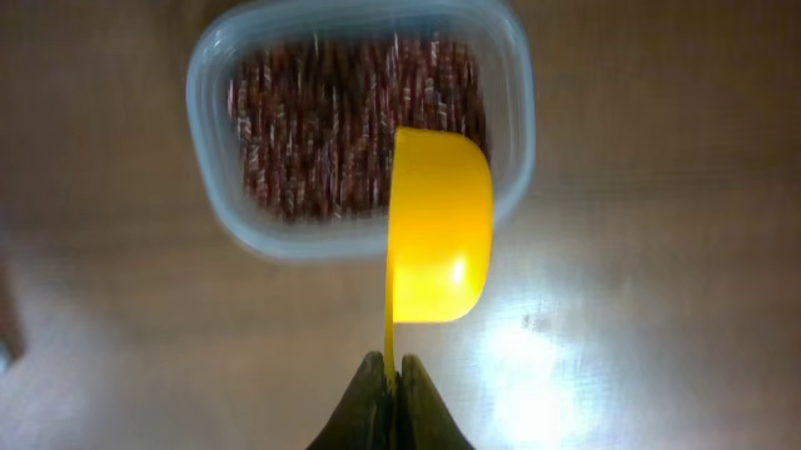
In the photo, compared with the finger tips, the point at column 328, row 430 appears lower.
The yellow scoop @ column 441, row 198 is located 4 cm from the end effector's fingertips.
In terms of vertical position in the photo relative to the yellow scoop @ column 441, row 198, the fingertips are further down.
